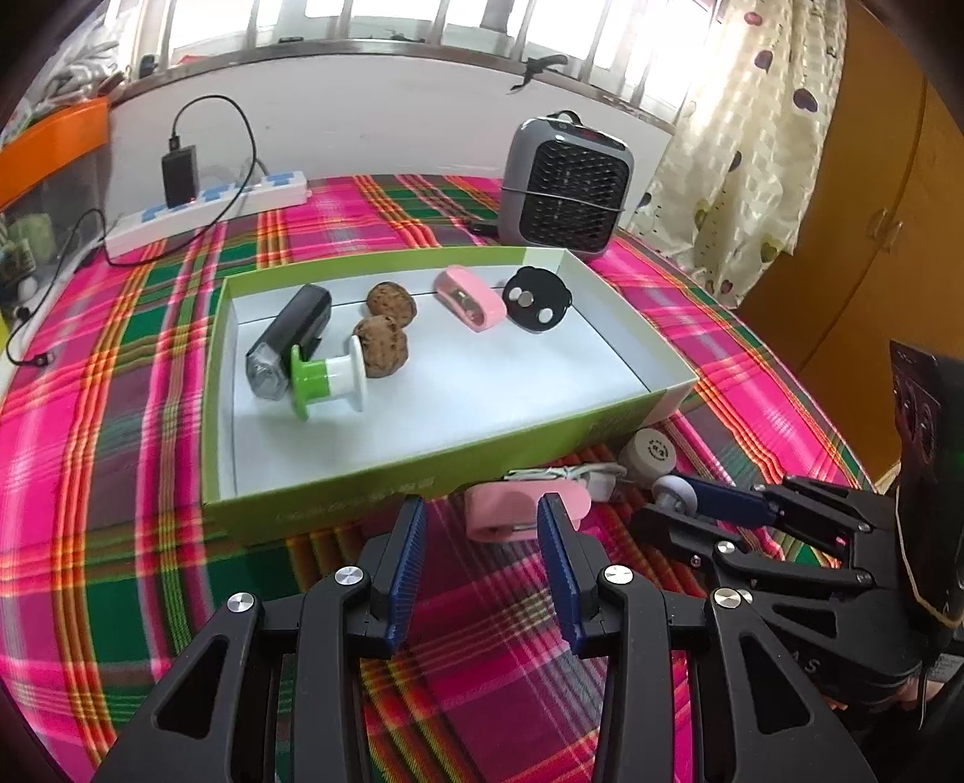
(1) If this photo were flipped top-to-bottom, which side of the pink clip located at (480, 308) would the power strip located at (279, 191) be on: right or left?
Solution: Left
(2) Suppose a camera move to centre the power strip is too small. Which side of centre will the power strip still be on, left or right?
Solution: Left
